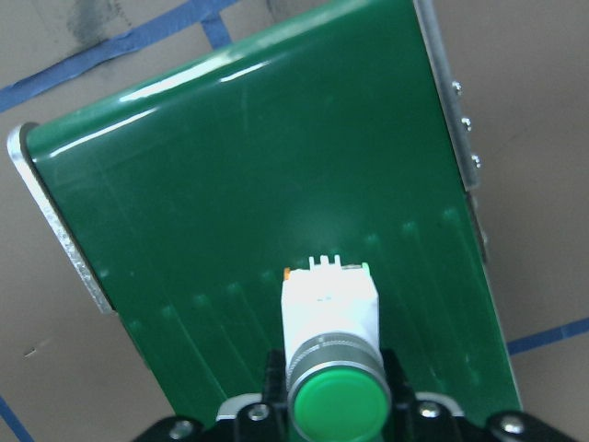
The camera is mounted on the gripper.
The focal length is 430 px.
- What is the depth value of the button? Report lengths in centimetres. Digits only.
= 14
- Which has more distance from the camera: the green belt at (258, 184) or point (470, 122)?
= point (470, 122)
